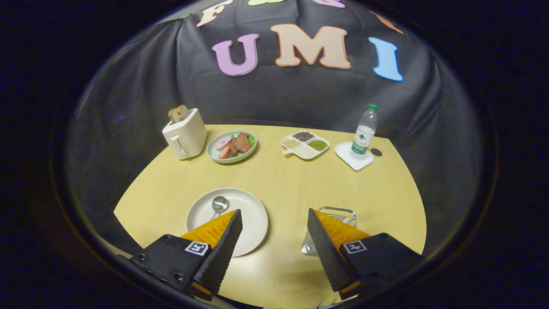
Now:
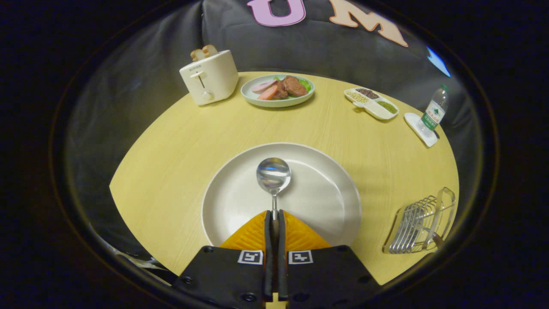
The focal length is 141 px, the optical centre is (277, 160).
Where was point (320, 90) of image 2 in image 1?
[264, 141]
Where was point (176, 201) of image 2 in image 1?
[171, 223]
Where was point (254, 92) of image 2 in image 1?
[216, 149]
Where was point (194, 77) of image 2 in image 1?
[173, 139]
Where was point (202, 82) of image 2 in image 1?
[179, 143]
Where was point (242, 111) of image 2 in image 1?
[207, 166]
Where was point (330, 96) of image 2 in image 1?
[270, 146]
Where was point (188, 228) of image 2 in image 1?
hidden
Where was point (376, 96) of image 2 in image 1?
[310, 136]
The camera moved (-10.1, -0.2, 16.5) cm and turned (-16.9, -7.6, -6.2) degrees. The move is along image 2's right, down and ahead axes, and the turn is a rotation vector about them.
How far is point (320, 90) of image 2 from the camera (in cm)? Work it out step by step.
Match in image 1: (264, 141)
Lens distortion: too large to triangulate
Depth by eye ≈ 39.0 cm
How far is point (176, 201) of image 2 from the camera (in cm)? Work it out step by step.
Match in image 1: (171, 223)
Lens distortion: too large to triangulate
Depth by eye ≈ 20.2 cm
